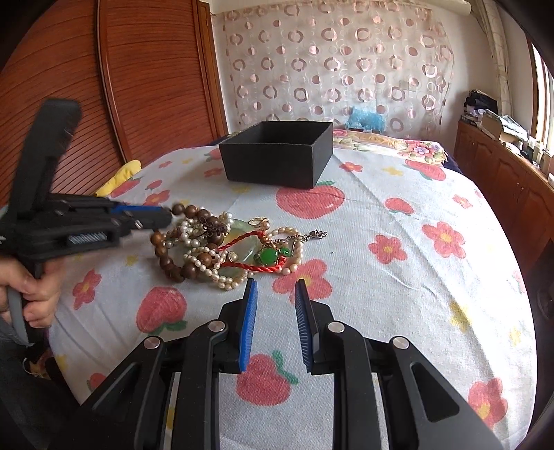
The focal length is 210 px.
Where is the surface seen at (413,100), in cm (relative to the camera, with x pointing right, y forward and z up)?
(124.9, 135.3, 120.1)

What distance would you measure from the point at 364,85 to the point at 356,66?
0.201m

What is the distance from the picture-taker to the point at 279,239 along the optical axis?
0.614 ft

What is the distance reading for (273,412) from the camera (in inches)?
3.45

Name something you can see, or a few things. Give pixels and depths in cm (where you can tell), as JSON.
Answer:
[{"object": "flowered tablecloth", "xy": [398, 277], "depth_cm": 14.5}, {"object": "pearl strand", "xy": [208, 273]}, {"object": "pale green disc", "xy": [242, 227], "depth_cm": 20.6}, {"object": "black box", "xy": [277, 158], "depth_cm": 23.8}, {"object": "bead bracelet", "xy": [173, 256]}, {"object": "green stone", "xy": [268, 256], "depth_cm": 16.3}]

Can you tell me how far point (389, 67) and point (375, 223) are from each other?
203.1cm

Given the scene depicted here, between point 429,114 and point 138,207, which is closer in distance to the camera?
point 138,207

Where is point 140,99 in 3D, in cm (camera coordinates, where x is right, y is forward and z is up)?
(-64.5, 71.6, 64.1)

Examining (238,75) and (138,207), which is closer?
(138,207)

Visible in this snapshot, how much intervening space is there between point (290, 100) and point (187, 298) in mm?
2172

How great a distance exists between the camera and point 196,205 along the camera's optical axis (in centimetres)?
25.4

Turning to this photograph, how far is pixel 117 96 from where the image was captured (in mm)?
593

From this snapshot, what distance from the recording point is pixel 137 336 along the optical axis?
4.96 inches

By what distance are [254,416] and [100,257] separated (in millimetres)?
249

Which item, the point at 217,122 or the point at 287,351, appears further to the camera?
the point at 217,122

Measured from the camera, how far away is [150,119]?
2.682ft

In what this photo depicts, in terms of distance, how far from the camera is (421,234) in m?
0.175

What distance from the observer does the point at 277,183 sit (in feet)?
0.864
